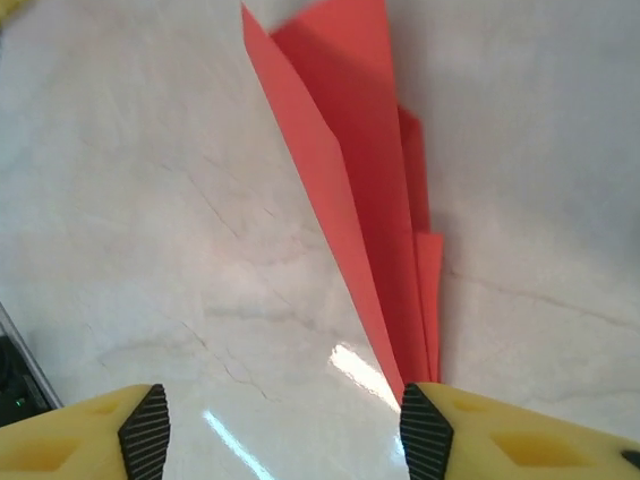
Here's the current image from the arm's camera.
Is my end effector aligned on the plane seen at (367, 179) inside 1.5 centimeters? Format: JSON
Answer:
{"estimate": false}
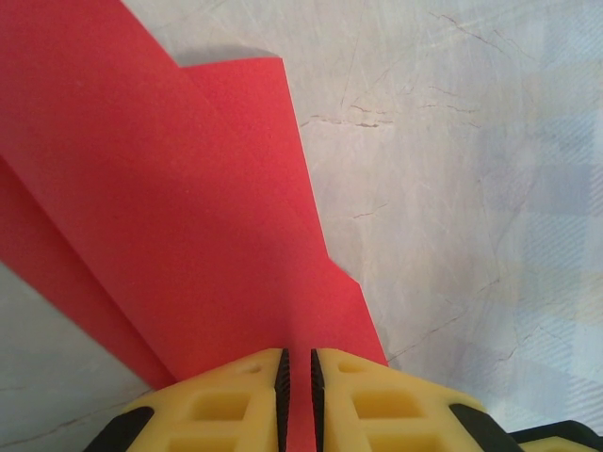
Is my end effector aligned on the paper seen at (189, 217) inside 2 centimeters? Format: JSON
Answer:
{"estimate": false}
